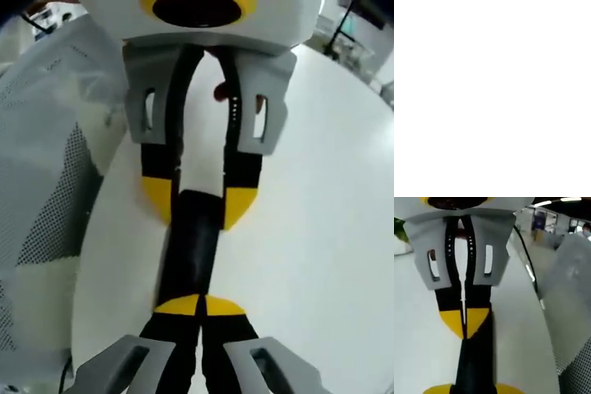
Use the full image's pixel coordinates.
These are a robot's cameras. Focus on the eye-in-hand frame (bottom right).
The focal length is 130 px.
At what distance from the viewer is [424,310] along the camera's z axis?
0.193m

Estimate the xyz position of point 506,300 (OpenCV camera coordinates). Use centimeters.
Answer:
(2.6, 0.9, 22.9)

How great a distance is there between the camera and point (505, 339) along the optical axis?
0.161m

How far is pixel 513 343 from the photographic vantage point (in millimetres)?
156

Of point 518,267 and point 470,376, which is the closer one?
point 470,376

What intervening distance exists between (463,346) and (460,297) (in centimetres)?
6.2

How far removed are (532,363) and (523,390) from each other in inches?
1.42

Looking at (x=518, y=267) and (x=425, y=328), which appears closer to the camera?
(x=425, y=328)

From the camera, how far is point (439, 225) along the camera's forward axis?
0.259 ft

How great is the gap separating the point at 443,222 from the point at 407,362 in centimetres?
16.0

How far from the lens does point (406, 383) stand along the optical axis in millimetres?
93

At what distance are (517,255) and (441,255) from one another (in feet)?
1.374

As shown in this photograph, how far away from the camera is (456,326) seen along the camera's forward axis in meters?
0.127

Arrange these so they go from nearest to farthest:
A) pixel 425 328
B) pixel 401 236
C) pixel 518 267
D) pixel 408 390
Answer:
pixel 408 390 < pixel 425 328 < pixel 518 267 < pixel 401 236

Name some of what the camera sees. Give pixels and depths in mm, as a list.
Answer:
- black remote control (473, 370): 113 mm

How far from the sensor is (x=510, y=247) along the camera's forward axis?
0.573m

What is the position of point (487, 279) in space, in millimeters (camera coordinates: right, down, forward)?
(-4, -14, 111)

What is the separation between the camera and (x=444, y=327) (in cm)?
16.8
